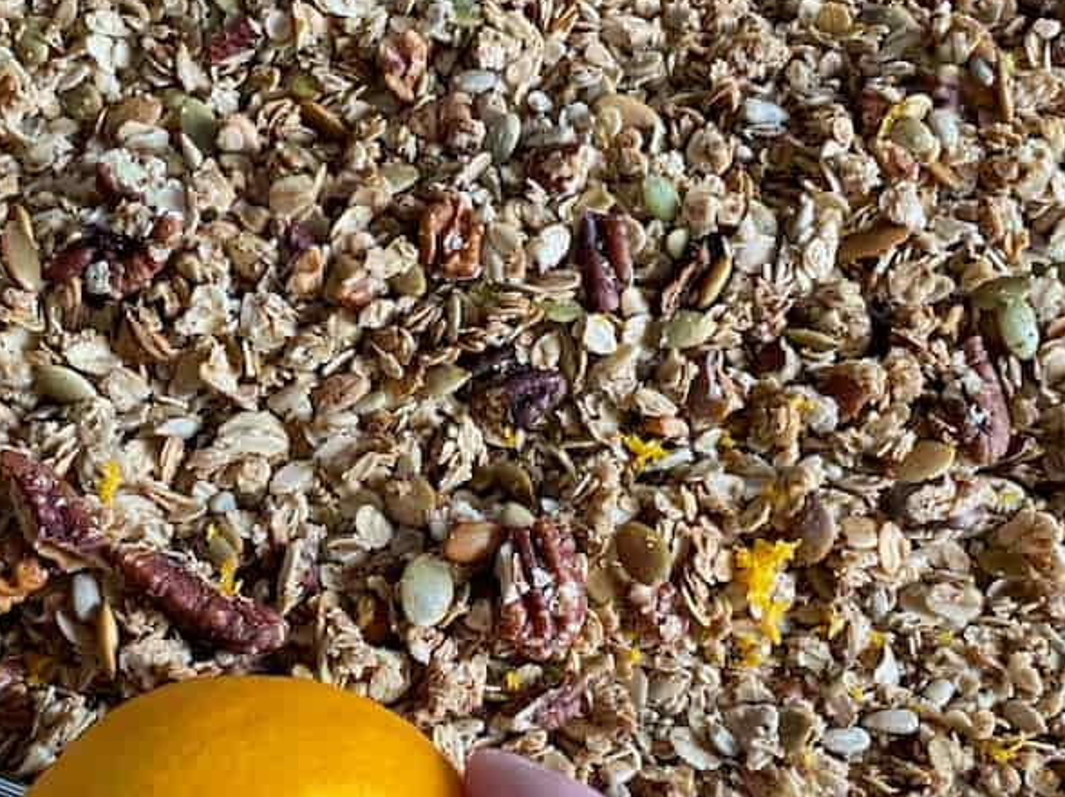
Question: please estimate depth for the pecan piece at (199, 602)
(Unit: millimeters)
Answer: Somewhere near 364 mm.

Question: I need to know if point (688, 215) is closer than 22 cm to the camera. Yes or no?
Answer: No.

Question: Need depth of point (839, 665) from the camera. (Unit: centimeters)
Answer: It's about 37.8 cm away.

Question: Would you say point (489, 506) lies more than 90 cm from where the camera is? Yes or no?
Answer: No.

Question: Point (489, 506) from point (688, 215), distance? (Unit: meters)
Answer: Best guess: 0.062 m.

